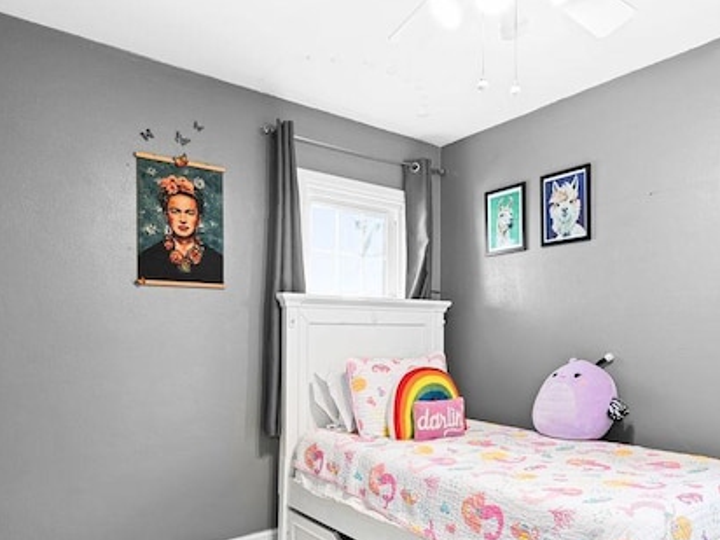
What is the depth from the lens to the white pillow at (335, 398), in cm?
312.1
